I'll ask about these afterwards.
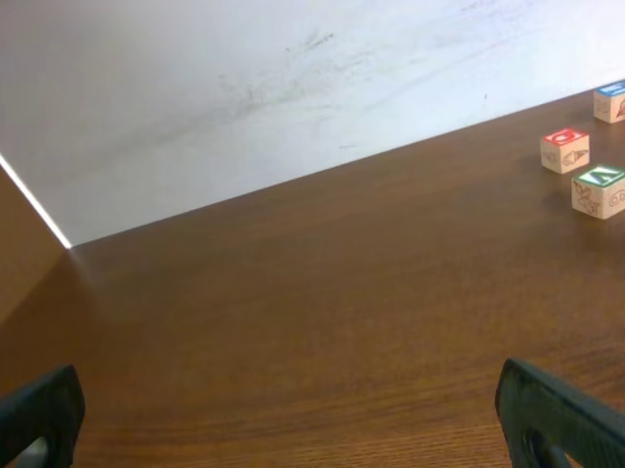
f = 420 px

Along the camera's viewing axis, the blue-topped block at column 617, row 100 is 45.6 cm out.
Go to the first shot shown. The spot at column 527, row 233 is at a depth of 36.6 cm.
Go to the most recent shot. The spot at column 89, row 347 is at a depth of 44.2 cm.
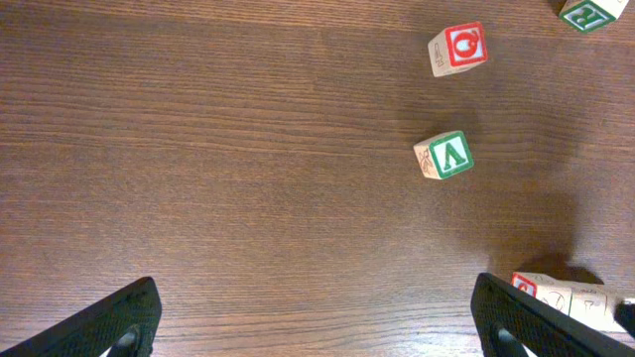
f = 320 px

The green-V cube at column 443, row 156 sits 24.6 cm from the camera.
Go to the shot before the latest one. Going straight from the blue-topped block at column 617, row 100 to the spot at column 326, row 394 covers 43.2 cm.
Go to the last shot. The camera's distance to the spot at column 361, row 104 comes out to 27.0 cm.
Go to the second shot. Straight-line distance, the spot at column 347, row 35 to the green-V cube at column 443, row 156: 12.6 cm.
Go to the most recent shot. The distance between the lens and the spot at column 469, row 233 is 28.3 cm.
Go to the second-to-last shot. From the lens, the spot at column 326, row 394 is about 29.5 cm away.
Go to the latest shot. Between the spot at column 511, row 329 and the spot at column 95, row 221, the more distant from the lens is the spot at column 95, row 221.
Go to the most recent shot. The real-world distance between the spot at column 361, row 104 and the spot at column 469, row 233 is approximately 14.8 cm.
